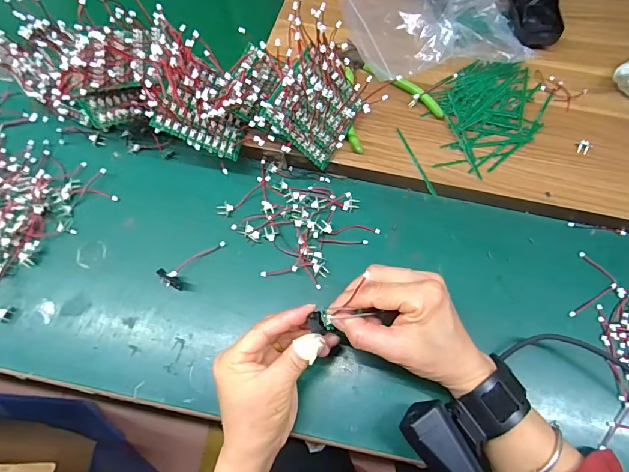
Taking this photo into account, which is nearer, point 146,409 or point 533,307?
point 533,307

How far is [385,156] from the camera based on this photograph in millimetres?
414

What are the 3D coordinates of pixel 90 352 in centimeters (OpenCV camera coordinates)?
(-20.2, 10.8, 40.1)

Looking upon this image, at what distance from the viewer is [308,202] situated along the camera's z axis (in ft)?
1.403

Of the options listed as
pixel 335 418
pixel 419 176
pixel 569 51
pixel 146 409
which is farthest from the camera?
pixel 146 409

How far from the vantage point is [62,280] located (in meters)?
0.431

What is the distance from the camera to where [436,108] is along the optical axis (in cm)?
42.2

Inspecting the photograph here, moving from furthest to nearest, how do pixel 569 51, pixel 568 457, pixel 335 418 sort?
pixel 569 51 > pixel 335 418 > pixel 568 457

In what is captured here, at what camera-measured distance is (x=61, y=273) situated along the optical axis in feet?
1.424

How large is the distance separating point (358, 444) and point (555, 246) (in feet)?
0.895

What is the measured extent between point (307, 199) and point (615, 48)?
0.401m

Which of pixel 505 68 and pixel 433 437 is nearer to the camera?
pixel 433 437

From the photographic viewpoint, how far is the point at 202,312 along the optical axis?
1.323 ft

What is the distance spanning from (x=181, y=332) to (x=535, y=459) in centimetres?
31.6

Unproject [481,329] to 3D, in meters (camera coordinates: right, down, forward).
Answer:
(0.163, 0.091, 0.374)

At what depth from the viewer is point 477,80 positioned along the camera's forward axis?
1.417 feet

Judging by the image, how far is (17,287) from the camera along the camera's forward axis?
432mm

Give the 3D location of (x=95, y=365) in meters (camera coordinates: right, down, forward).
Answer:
(-0.197, 0.118, 0.397)

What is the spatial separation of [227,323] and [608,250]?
38.8 cm

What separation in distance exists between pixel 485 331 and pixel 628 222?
0.606 ft

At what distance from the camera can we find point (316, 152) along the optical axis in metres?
0.403

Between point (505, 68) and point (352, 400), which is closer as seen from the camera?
point (352, 400)

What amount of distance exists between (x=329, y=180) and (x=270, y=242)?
91 mm
